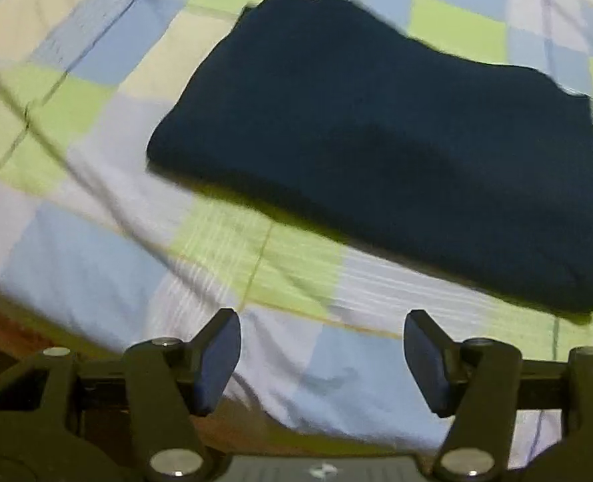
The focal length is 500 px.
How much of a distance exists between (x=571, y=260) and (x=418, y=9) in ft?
1.370

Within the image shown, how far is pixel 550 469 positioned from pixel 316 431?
0.352m

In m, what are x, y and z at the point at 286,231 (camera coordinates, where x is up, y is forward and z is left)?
(0.009, 0.451, 0.009)

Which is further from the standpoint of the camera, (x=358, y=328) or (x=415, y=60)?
(x=415, y=60)

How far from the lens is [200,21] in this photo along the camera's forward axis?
578 mm

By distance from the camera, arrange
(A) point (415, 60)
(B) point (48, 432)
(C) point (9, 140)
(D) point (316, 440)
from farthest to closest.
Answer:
1. (A) point (415, 60)
2. (C) point (9, 140)
3. (D) point (316, 440)
4. (B) point (48, 432)

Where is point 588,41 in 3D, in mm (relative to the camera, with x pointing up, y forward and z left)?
(321, 651, -480)

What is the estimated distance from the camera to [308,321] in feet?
1.353

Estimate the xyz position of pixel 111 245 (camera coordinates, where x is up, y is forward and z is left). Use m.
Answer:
(-0.006, 0.425, 0.169)

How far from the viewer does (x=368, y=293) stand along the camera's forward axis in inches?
16.95

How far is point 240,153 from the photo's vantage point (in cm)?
46.9

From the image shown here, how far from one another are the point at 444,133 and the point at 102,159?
0.365m

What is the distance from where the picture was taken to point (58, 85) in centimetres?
50.3

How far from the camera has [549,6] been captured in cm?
67.9

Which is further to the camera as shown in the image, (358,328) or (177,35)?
(177,35)

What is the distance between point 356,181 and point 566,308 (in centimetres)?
24.8

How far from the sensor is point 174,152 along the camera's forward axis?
1.503 feet

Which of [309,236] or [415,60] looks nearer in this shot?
[309,236]

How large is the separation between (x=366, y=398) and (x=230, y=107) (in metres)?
0.314

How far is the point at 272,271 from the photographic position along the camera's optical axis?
0.431 metres

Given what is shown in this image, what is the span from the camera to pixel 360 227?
1.478ft

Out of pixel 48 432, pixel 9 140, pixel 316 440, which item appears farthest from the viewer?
pixel 9 140

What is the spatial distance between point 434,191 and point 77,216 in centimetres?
35.1
